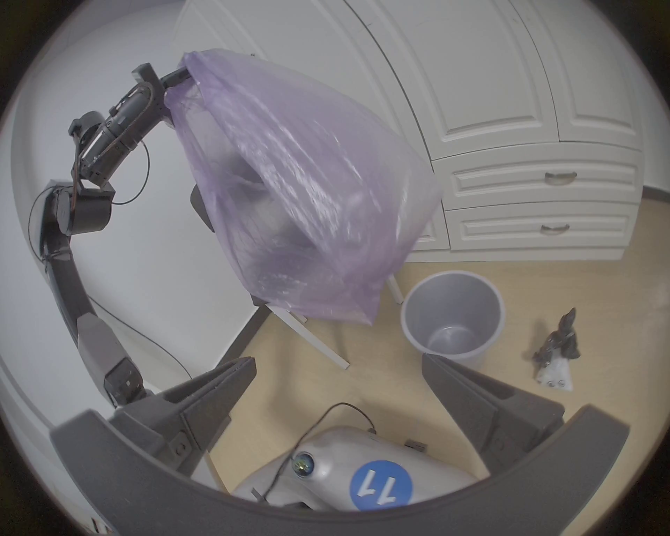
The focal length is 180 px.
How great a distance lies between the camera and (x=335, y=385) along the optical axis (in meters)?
0.591

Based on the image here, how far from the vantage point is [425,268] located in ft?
2.542

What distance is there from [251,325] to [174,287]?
0.509m

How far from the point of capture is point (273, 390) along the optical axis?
0.693 m

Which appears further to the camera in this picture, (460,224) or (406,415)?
(460,224)

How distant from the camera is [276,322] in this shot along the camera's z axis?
41.51 inches

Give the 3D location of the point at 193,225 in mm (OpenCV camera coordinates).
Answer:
(-755, -226, 800)

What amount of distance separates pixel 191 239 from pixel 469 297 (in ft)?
3.943

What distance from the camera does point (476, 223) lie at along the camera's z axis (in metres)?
0.526

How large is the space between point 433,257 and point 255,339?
1.090 meters

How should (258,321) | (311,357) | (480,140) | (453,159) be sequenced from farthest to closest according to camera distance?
(258,321)
(311,357)
(453,159)
(480,140)

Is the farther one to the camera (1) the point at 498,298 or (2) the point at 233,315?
(2) the point at 233,315

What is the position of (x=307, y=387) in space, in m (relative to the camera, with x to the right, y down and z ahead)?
(-0.109, 0.472, 0.633)

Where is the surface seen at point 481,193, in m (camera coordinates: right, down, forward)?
(0.457, -0.235, 0.447)

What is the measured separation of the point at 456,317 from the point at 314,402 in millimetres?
570

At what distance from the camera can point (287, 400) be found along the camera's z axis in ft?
2.056

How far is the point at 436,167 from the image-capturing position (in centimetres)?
47.2

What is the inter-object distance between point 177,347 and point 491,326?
1.281 m

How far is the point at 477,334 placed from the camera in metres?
0.425

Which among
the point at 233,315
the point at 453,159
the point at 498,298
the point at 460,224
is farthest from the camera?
the point at 233,315

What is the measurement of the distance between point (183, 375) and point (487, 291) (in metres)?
1.346

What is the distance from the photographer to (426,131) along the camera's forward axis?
407mm
